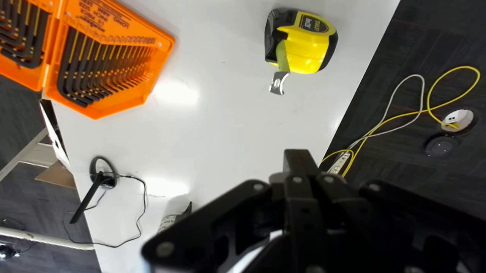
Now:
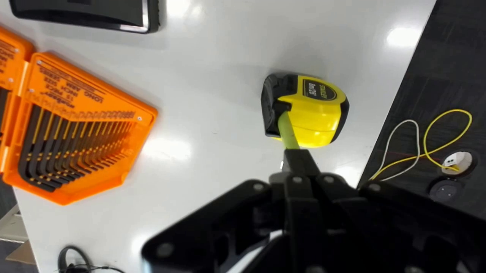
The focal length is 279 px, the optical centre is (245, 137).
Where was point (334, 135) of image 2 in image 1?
[322, 63]
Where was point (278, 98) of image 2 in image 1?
[277, 28]
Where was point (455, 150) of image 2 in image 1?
[458, 107]
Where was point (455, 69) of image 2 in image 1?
[472, 23]
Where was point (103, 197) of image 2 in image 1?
[127, 115]
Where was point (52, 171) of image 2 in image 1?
[86, 89]
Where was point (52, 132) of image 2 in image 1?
[86, 53]
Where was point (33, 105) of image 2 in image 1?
[70, 28]
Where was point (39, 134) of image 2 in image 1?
[74, 54]
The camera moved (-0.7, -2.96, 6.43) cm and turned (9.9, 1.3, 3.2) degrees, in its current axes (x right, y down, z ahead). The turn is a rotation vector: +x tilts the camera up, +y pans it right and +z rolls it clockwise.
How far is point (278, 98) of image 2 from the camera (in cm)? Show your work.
In image 1: (277, 28)
Lens distortion: small
With the camera's turn undone = (277, 28) rotated by (-9.9, -1.3, -3.2) degrees = (265, 79)
Disparity in y = 79 - 98 = -19 px
Pixels from centre = 79 - 137 = -58 px
Depth = (focal length × move down - pixels from centre × move ahead) / disparity = (279 × (-2.96) - (-58) × 6.43) / (-19) = (-825.84 - (-372.94)) / (-19) = -452.9 / (-19) = 23.8 cm
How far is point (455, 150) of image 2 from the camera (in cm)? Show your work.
In image 1: (458, 107)
Lens distortion: small
With the camera's turn undone = (458, 107) rotated by (-9.9, -1.3, -3.2) degrees = (446, 144)
Disparity in x = 446 - 455 = -9 px, too small to triangulate
Estimated depth ≈ 154.3 cm
